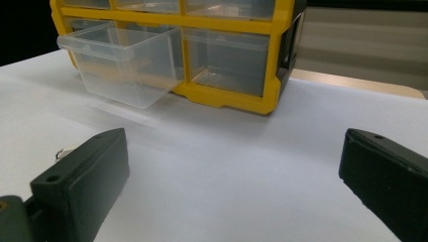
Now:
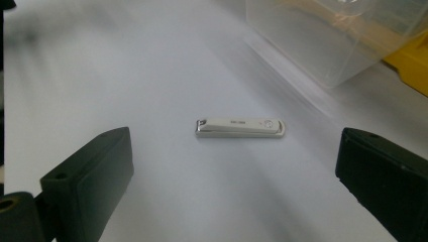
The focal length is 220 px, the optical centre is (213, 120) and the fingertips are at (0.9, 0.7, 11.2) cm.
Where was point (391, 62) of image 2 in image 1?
[179, 92]
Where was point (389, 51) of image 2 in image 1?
[172, 86]
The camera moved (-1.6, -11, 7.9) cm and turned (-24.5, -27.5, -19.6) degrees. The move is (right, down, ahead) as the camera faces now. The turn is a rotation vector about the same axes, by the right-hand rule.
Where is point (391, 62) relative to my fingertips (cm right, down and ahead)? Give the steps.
Match in image 1: (179, 92)
Lens distortion: small
Without the rotation = (179, 92) rotated by (24.5, 27.5, 19.6) degrees = (325, -13)
Disparity in y = -13 - 62 = -75 px
Pixels from centre = -13 - 120 = -133 px
Depth = (focal length * move down - pixels from centre * move ahead) / disparity = (220 * (-11) - (-133) * 7.9) / (-75) = (-2420 - (-1050.7)) / (-75) = -1369.3 / (-75) = 18.3 cm
Right of the camera = (x - centre x) * depth / focal length = (391 - 213) * 18.3 / 220 = 14.8 cm
Down from the camera = (y - centre y) * depth / focal length = (62 - 120) * 18.3 / 220 = -4.8 cm
Offset = (right, down, depth) - fingertips = (14.8, -4.8, 18.3) - (0.9, 0.7, 11.2) = (13.9, -5.5, 7.1) cm
Between the fingers? no
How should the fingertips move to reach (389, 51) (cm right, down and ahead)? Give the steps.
Match in image 1: (172, 86)
Lens distortion: small
Without the rotation = (172, 86) rotated by (24.5, 27.5, 19.6) degrees = (319, -24)
Disparity in y = -24 - 51 = -75 px
Pixels from centre = -24 - 120 = -144 px
Depth = (focal length * move down - pixels from centre * move ahead) / disparity = (220 * (-11) - (-144) * 7.9) / (-75) = (-2420 - (-1137.6)) / (-75) = -1282.4 / (-75) = 17.1 cm
Right of the camera = (x - centre x) * depth / focal length = (389 - 213) * 17.1 / 220 = 13.7 cm
Down from the camera = (y - centre y) * depth / focal length = (51 - 120) * 17.1 / 220 = -5.4 cm
Offset = (right, down, depth) - fingertips = (13.7, -5.4, 17.1) - (0.9, 0.7, 11.2) = (12.8, -6.1, 5.9) cm
Between the fingers? no
